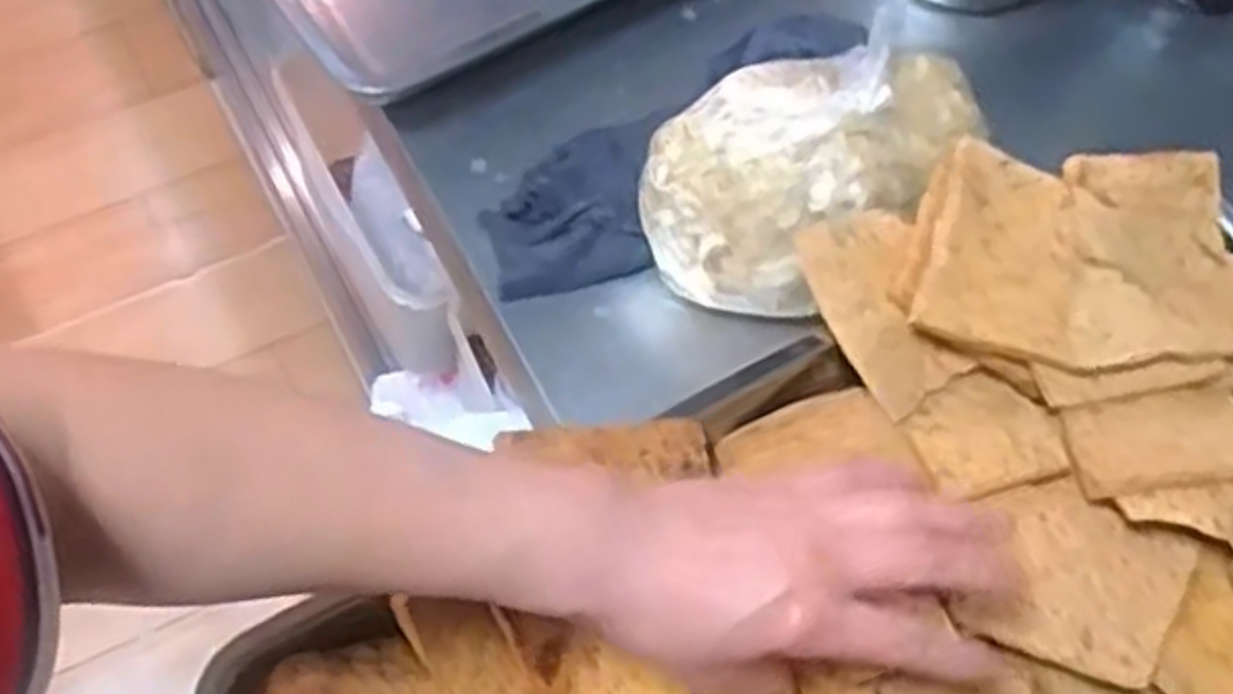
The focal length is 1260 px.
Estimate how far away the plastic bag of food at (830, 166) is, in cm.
72.6
